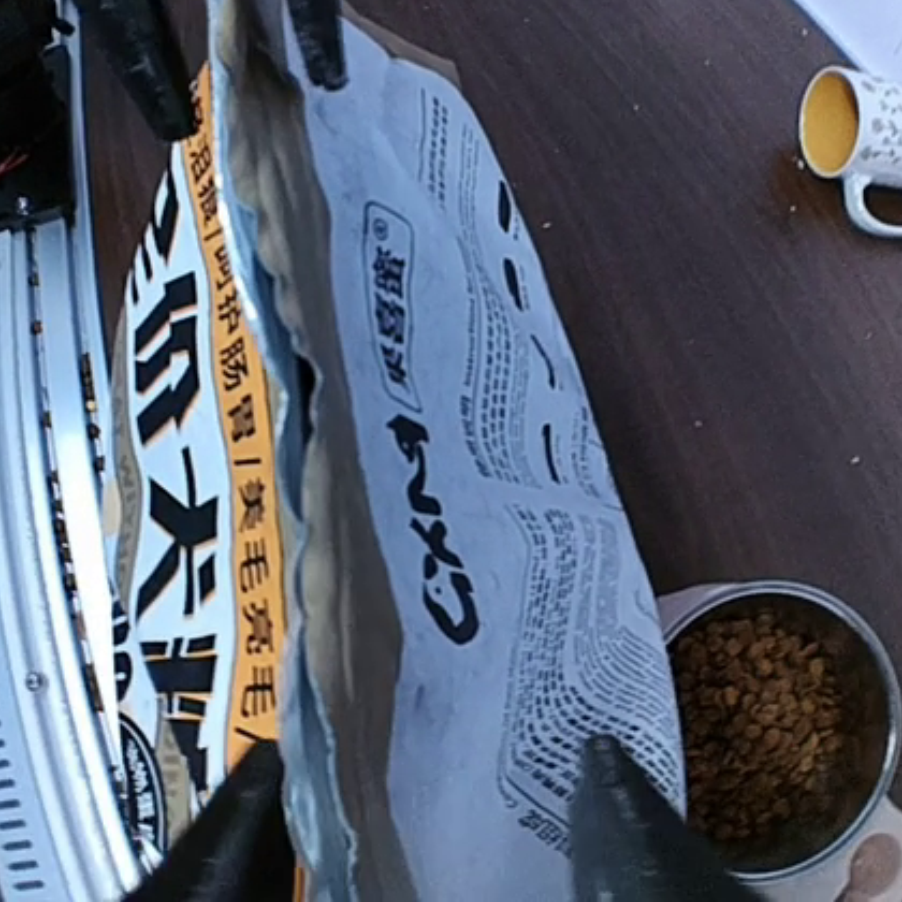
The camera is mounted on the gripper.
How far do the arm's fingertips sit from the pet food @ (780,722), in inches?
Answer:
10 in
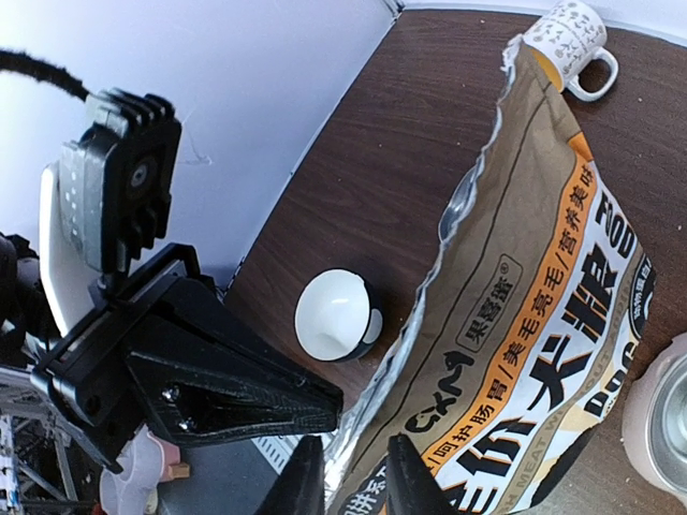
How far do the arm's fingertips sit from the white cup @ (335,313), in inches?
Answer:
15 in
